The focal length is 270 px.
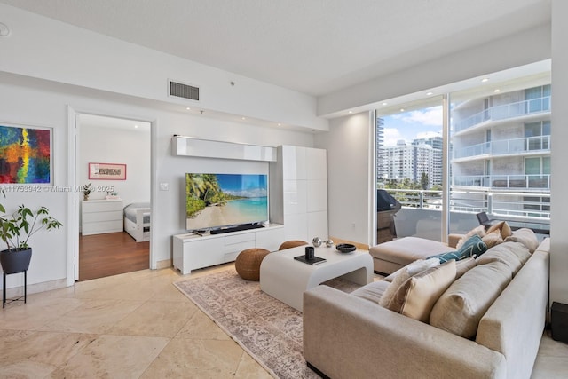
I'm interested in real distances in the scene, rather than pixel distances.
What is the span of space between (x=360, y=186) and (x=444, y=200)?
1.43 meters

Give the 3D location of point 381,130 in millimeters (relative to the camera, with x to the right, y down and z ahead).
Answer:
(1790, -1079, 5027)

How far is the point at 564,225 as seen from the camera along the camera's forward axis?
6.82ft

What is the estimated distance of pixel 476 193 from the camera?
3.81 meters

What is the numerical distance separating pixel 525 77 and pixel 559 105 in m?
1.77

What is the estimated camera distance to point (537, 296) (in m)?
1.66

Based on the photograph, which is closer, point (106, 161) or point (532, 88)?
point (532, 88)

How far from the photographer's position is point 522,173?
3.44 meters

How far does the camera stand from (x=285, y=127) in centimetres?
528

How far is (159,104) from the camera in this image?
3.72 metres

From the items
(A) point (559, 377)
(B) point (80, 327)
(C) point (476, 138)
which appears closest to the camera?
(A) point (559, 377)

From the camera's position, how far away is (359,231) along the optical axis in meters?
5.17

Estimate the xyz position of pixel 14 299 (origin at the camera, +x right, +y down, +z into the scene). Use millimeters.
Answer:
(-2872, 1174, 2910)

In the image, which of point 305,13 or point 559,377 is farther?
point 305,13

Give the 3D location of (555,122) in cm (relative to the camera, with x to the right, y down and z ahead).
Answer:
(207, -51, 208)

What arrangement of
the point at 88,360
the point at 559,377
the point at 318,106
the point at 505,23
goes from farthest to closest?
the point at 318,106, the point at 505,23, the point at 88,360, the point at 559,377

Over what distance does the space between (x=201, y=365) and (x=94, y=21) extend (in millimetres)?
3501

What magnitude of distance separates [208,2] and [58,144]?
7.80 ft

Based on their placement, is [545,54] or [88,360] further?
[545,54]

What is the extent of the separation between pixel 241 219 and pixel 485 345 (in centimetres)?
380

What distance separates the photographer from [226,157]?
4457 mm

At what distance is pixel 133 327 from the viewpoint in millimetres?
2387

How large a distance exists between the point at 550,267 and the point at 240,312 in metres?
2.61
